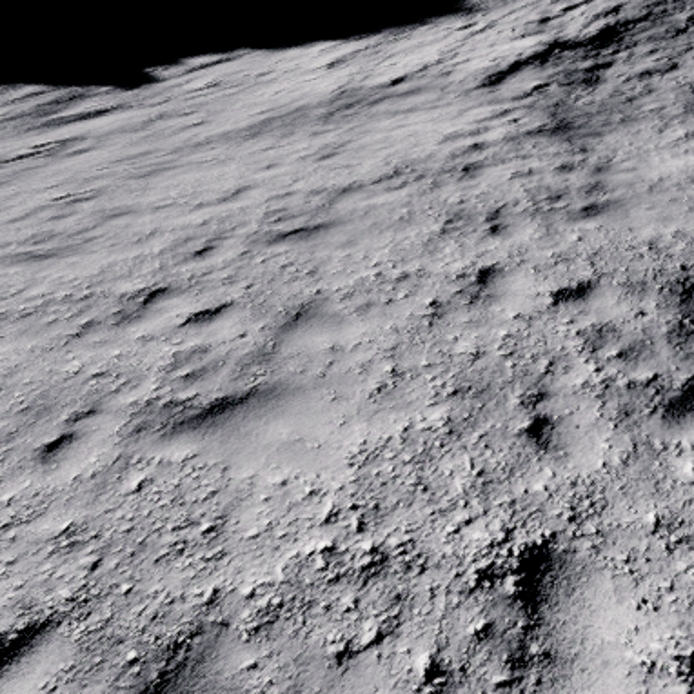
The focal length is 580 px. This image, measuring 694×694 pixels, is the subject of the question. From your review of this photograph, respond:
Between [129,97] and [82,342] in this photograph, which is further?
[129,97]

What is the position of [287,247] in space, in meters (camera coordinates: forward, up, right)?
(8.32, 1.36, -0.81)

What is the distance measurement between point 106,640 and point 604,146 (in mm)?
10551

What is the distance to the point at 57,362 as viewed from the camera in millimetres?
6434

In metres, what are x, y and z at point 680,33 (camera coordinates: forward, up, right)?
(15.61, 8.15, 8.77)

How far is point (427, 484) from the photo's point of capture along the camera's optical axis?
416 centimetres

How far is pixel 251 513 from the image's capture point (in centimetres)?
416

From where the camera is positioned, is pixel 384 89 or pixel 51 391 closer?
pixel 51 391

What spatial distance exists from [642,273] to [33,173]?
535 inches

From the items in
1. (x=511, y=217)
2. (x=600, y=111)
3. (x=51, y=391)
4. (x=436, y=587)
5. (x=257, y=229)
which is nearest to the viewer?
(x=436, y=587)

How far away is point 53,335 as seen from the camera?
6.99 m

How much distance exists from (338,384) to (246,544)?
189 centimetres

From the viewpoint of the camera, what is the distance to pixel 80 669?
329 cm

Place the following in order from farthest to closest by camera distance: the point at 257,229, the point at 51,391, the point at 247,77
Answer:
the point at 247,77 > the point at 257,229 > the point at 51,391

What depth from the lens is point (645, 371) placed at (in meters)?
4.94

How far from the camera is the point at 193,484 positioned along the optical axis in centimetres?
450

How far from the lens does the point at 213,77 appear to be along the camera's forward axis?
70.2ft

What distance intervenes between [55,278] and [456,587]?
7.38m

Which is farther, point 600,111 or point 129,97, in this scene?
point 129,97

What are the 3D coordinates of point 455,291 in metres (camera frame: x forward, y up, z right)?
(6.63, 0.61, 1.24)

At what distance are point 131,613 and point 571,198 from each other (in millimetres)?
7741

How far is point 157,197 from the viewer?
1135 cm

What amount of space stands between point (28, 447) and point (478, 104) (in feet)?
41.0
